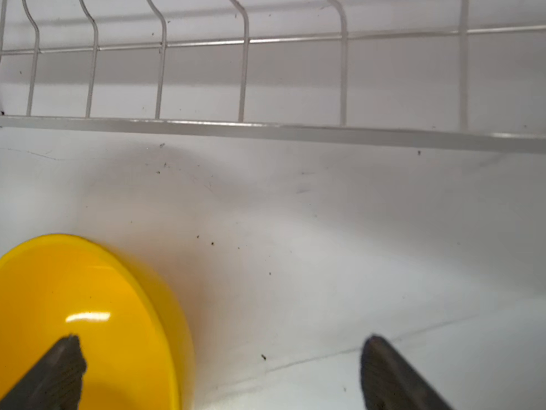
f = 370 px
Prompt: Looking at this photo, what's the depth of pixel 358,250 (m)?
Response: It's 0.178 m away.

Prompt: Let me know the depth of pixel 207,159. I need it in m.
Response: Approximately 0.192 m.

Prompt: How far does the camera sit from pixel 139,406 (m)?
Response: Pixel 139,406 sits about 0.193 m away.

Prompt: depth from camera for pixel 98,105
I need it in m.
Response: Pixel 98,105 sits about 0.206 m away.

